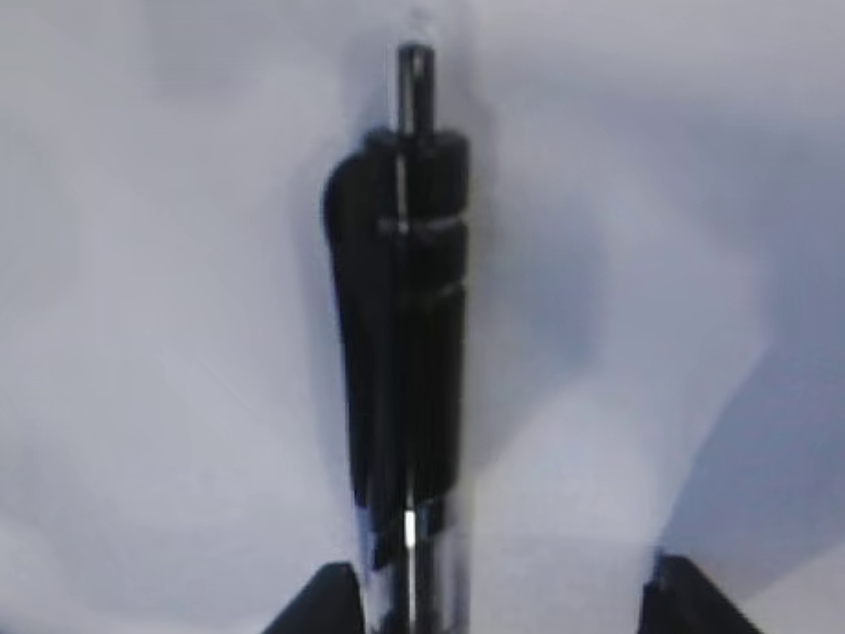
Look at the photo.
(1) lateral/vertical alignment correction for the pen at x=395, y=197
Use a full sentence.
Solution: Lining the jaws up with the pen at x=395, y=197 requires a translation of 1.0 centimetres left and 5.3 centimetres up.
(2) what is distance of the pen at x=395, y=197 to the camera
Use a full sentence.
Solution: The pen at x=395, y=197 has a depth from the camera of 9.4 centimetres.
